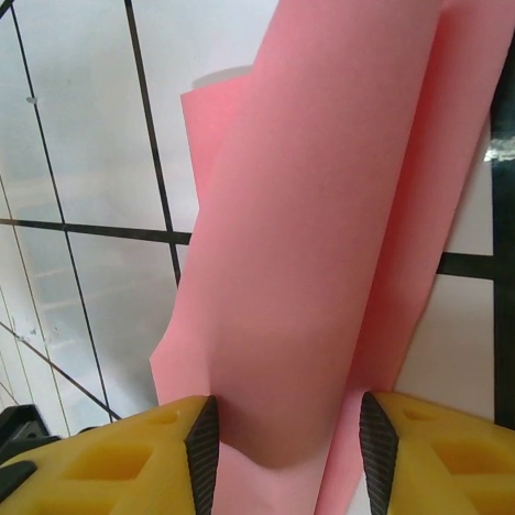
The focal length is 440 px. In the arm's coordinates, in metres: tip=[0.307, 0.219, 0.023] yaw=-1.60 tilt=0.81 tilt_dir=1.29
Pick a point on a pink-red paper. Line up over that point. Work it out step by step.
Pink-red paper: at (478, 17)
Going straight down, the gripper lands at: (291, 415)
Gap right in the picture ≈ 0.029 m
Gap up in the picture ≈ 0.074 m
Picture right, in the arm's axes = (cos(yaw), sin(yaw)) = (cos(-1.60), sin(-1.60)) = (-0.029, -1.000)
Picture up, in the arm's axes = (-sin(yaw), cos(yaw)) = (1.000, -0.029)
Move = gap right × picture right + gap up × picture up = 0.029 × (-0.029, -1.000) + 0.074 × (1.000, -0.029) = (0.073, -0.031) m
Goal = tip + move = (0.307, 0.219) + (0.073, -0.031) = (0.380, 0.188) m
Distance to move = √(0.073² + (-0.031)²) = 0.079 m
Lined up to begin with (within 0.02 m)? 0.079 ≥ 0.02, so no
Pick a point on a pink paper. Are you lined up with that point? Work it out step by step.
Pink paper: at (261, 336)
Going straight down, the gripper lands at: (291, 415)
Gap right in the picture ≈ -0.005 m
Gap up in the picture ≈ 0.019 m
Picture right, in the arm's axes = (cos(yaw), sin(yaw)) = (cos(-1.60), sin(-1.60)) = (-0.029, -1.000)
Picture up, in the arm's axes = (-sin(yaw), cos(yaw)) = (1.000, -0.029)
Move = gap right × picture right + gap up × picture up = -0.005 × (-0.029, -1.000) + 0.019 × (1.000, -0.029) = (0.019, 0.004) m
Goal = tip + move = (0.307, 0.219) + (0.019, 0.004) = (0.326, 0.223) m
Distance to move = √(0.019² + 0.004²) = 0.019 m
Lined up (within 0.02 m)? 0.019 < 0.02, so yes
